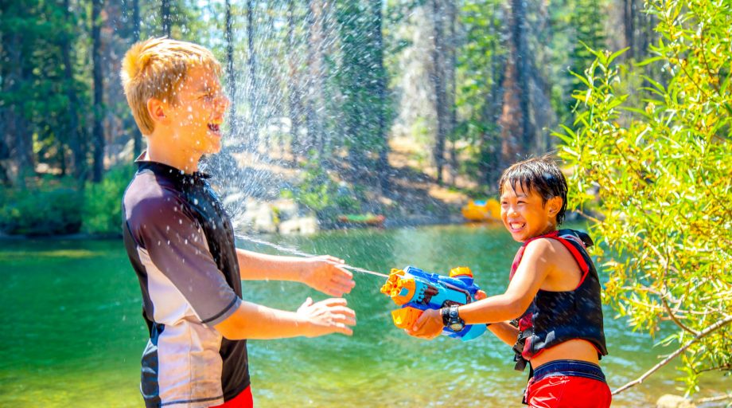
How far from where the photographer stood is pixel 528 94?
31625 millimetres

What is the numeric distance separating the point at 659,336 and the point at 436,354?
2.97 meters

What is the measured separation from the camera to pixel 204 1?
19391mm

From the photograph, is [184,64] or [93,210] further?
[93,210]

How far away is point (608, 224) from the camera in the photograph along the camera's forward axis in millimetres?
5109

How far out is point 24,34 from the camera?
29.3 m

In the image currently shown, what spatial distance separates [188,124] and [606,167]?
3.25 metres

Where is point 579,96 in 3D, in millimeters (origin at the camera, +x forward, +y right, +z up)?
(4984, 1394, 698)

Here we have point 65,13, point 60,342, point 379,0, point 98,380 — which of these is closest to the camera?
point 98,380

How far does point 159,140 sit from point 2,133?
32.5 metres

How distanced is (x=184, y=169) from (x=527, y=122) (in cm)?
3005

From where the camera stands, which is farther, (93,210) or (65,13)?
(65,13)

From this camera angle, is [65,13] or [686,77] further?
[65,13]

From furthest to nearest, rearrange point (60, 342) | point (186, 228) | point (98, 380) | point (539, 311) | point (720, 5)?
point (60, 342) > point (98, 380) > point (720, 5) > point (539, 311) > point (186, 228)

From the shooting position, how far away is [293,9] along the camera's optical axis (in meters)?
19.2

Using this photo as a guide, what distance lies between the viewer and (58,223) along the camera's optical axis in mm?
23844

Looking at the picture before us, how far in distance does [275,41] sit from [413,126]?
47.4ft

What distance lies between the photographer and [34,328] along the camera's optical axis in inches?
416

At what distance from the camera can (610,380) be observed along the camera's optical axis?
7.64 metres

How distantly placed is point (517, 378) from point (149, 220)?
242 inches

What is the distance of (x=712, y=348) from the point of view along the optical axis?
195 inches

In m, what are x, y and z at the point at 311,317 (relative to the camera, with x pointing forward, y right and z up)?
(2.46, -0.18, -0.37)

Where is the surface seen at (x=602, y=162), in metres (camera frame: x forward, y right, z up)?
(4.97, 1.54, 0.27)
